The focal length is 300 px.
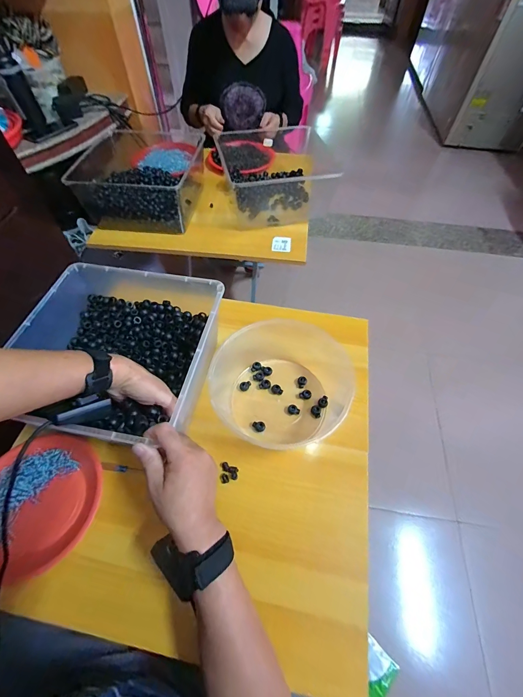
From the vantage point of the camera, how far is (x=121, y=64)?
112.0 cm

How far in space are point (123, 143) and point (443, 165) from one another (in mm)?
2187

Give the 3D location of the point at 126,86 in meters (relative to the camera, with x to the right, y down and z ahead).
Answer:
(-0.520, -1.012, 1.171)

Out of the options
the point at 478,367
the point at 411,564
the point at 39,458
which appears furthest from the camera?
the point at 478,367

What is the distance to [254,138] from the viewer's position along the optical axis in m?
1.072

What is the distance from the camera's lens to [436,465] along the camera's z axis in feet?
3.416

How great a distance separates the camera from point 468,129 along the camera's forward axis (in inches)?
74.63

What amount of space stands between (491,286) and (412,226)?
1.610 ft

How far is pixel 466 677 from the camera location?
0.718 metres

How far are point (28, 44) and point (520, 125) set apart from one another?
2536 mm

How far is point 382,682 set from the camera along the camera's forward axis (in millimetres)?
662

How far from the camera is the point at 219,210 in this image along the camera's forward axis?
903 millimetres

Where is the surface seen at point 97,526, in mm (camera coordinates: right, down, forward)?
(-258, 281, 477)

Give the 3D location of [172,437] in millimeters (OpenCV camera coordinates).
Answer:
(-107, 108, 367)

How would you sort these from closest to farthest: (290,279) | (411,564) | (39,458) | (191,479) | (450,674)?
(191,479) → (39,458) → (450,674) → (411,564) → (290,279)

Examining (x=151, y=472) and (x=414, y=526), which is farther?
(x=414, y=526)

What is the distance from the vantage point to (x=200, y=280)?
0.546m

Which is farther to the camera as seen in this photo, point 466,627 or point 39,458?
point 466,627

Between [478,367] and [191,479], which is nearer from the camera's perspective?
[191,479]

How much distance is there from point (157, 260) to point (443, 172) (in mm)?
2247

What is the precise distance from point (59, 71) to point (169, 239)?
874 millimetres

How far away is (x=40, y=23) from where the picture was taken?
1.040m

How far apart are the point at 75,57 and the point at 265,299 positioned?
3.775ft
